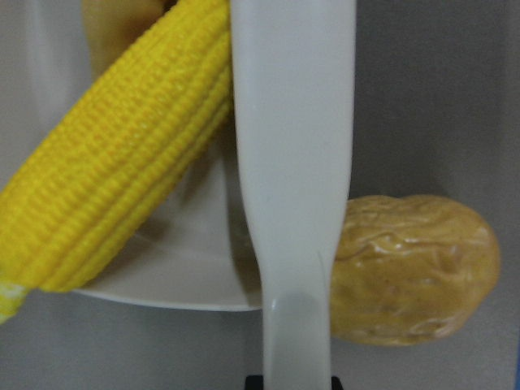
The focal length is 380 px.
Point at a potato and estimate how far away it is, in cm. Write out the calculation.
Pixel: (418, 262)
Edges: (415, 196), (415, 343)
Span in the image = 343 - 196 = 147 px
Physical span ≈ 5.9 cm
Distance = focal length · physical span / span in the image = 380 · 5.9 / 147 = 15.3 cm
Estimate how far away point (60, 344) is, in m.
0.257
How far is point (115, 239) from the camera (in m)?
0.160
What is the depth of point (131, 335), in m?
0.240
